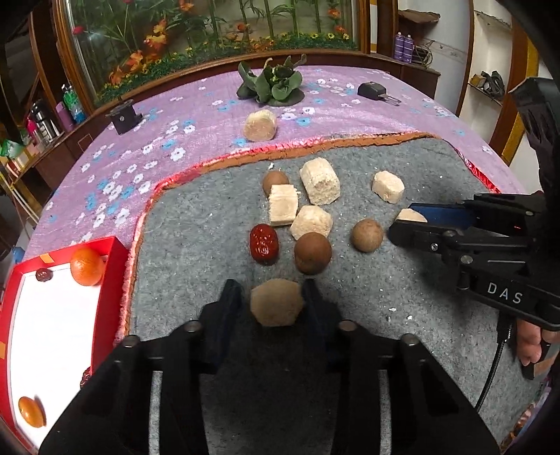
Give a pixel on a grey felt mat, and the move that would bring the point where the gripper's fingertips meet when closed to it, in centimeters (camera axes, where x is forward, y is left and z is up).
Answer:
(209,245), offset (2.3, 4.3, 2.3)

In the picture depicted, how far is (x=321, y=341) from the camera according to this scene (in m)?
0.073

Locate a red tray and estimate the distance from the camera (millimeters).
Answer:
[116,280], 129 millimeters

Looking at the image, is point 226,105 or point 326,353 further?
point 226,105

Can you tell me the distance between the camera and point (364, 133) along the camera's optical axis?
22.4cm

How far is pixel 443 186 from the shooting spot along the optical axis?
16.8 centimetres

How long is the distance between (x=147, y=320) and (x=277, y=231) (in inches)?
4.44

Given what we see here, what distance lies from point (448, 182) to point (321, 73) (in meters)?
0.430

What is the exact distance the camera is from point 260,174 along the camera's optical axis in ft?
0.624

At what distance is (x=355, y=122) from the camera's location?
10.10 inches

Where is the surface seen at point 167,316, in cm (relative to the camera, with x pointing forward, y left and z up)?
(12.2, 6.6, -5.7)

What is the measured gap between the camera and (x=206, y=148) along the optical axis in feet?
0.815

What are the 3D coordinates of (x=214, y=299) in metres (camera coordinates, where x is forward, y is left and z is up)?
(0.129, 0.035, -0.044)

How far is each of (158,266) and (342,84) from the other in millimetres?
476

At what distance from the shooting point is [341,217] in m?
0.159

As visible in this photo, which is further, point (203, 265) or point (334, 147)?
point (334, 147)

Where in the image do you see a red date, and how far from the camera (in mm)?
[264,244], 135 mm

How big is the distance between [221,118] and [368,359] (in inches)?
13.80

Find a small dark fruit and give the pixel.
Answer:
(44, 275)

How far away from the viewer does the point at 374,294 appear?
0.119 meters

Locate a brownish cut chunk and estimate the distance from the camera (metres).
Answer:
[276,306], 0.106 metres

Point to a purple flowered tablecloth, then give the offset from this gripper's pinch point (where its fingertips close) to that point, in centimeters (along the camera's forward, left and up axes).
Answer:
(147,147), offset (14.8, 18.8, 16.1)
